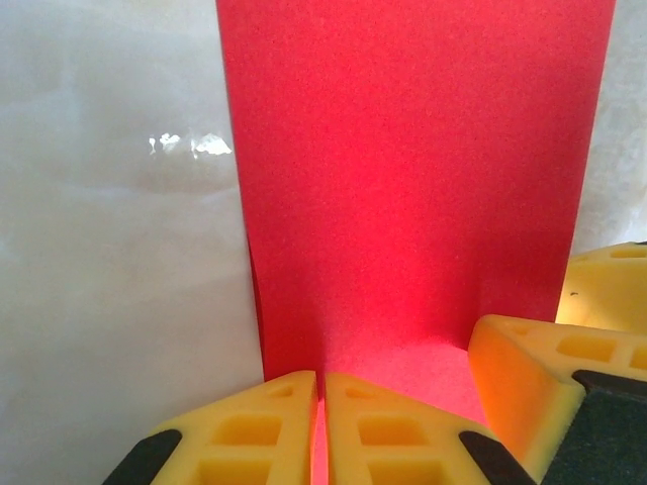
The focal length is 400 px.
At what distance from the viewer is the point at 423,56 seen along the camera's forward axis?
0.080m

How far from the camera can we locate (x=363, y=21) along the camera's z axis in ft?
0.232

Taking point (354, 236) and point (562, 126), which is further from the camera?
point (562, 126)

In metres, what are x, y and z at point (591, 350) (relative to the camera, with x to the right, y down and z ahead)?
(0.058, 0.022, 0.083)

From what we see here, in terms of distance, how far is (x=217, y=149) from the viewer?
0.212ft

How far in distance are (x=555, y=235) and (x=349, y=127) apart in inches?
3.32

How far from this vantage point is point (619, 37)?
12.1cm

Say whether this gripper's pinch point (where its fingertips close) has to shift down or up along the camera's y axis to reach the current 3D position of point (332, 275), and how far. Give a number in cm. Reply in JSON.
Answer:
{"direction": "up", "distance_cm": 2.8}

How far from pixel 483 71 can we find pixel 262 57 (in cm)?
5.4

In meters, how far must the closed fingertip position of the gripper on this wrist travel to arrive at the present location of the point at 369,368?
0.014

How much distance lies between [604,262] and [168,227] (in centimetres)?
12.7

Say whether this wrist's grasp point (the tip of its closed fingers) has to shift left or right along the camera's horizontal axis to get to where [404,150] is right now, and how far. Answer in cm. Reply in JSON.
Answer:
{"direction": "right", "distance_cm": 1.8}

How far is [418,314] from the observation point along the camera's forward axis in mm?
102

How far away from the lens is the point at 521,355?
8.6 cm

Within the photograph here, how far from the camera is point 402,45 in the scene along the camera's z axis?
0.253 ft

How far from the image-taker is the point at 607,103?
0.425ft

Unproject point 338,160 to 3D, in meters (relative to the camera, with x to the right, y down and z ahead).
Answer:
(0.004, -0.017, 0.077)

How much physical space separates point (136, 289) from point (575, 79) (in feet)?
0.395

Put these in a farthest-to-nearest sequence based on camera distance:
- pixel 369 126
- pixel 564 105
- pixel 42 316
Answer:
pixel 564 105
pixel 369 126
pixel 42 316

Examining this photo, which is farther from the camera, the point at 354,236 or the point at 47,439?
the point at 354,236

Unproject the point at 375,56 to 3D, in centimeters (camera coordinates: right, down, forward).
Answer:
(1.1, -3.6, 7.5)

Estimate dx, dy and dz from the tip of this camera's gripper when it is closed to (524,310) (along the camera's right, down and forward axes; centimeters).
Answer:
(6.4, -1.4, 3.1)

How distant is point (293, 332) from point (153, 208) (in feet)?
0.127

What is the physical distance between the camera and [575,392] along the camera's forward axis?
67mm

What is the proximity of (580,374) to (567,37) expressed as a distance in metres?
0.083

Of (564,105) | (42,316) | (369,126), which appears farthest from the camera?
(564,105)

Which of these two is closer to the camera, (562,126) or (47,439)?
(47,439)
